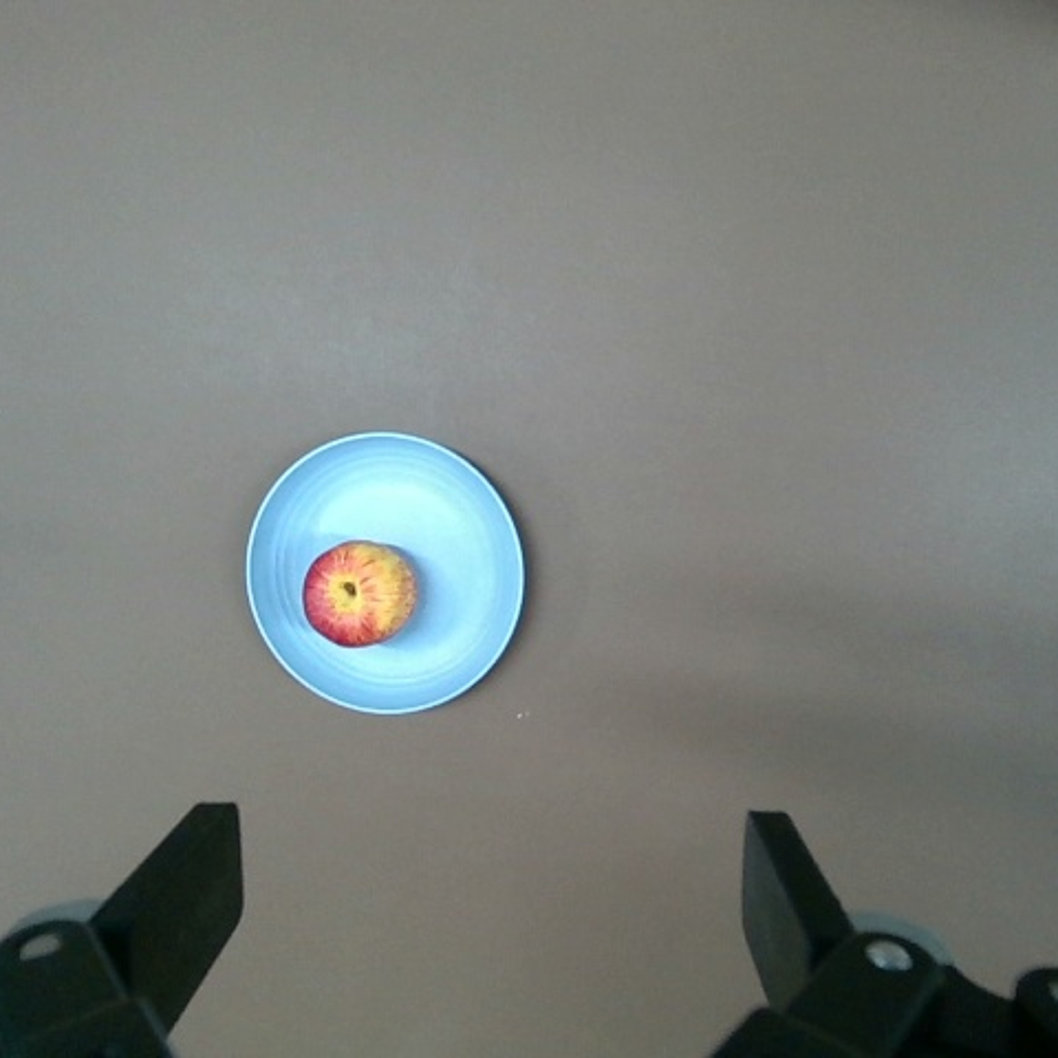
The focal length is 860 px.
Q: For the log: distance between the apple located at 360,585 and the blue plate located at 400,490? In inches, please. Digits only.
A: 3.3
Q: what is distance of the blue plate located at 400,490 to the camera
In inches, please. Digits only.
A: 24.0
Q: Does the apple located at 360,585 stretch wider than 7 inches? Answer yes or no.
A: No.
